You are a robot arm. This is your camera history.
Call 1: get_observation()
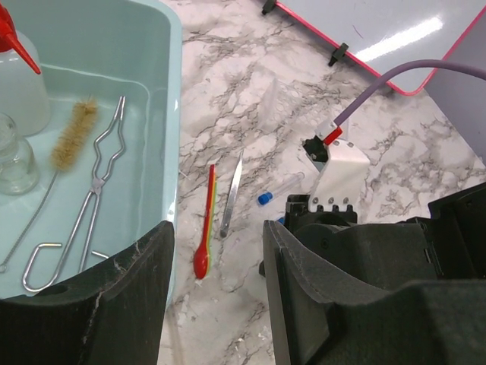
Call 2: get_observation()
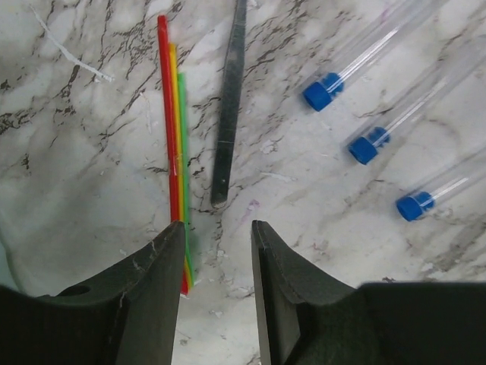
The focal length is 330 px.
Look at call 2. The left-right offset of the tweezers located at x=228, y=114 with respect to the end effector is 0.4 centimetres right.
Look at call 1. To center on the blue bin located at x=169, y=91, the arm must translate left.
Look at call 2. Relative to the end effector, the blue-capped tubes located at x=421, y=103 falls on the right.
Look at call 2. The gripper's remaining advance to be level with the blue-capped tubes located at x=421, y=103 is 6.2 centimetres.
